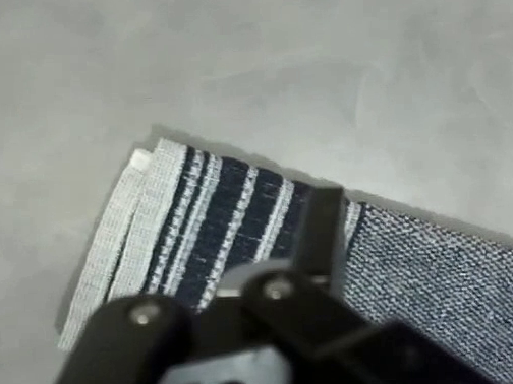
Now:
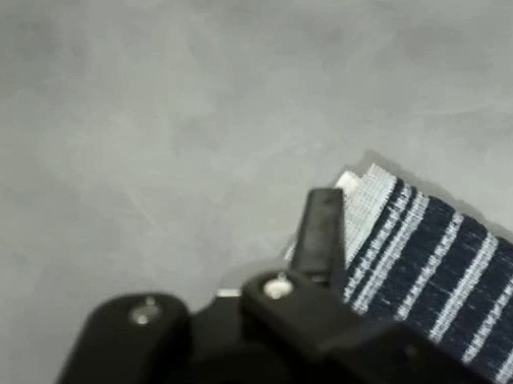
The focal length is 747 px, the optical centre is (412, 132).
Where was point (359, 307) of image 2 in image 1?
[178, 271]
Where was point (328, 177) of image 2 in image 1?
[120, 158]
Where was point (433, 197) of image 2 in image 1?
[225, 157]
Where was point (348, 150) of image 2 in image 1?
[134, 128]
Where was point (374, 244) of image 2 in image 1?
[178, 212]
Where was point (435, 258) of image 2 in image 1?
[238, 212]
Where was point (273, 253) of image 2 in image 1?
[81, 237]
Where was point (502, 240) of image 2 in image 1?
[297, 183]
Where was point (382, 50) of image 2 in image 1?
[146, 27]
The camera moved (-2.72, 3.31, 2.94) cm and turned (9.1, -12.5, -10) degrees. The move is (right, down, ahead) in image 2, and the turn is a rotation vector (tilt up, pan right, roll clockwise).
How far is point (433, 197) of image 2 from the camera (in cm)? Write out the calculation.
Same point in image 1: (225, 157)
Lens distortion: small
Without the rotation = (225, 157) rotated by (-9.1, 12.5, 10) degrees = (378, 256)
Shift in y = 256 − 197 = 59 px
Pixels from centre = 256 − 132 = 124 px
Depth = (focal length × move down − pixels from centre × move ahead) ÷ shift = (747 × 3.31 − 124 × 2.94) ÷ 59 = (2472.57 − 364.56) ÷ 59 = 2108.01 ÷ 59 = 35.7 cm
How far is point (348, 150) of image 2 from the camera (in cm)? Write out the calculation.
Same point in image 1: (134, 128)
Lens distortion: small
Without the rotation = (134, 128) rotated by (-9.1, 12.5, 10) degrees = (301, 212)
Shift in y = 212 − 150 = 62 px
Pixels from centre = 212 − 132 = 80 px
Depth = (focal length × move down − pixels from centre × move ahead) ÷ shift = (747 × 3.31 − 80 × 2.94) ÷ 62 = (2472.57 − 235.2) ÷ 62 = 2237.37 ÷ 62 = 36.1 cm
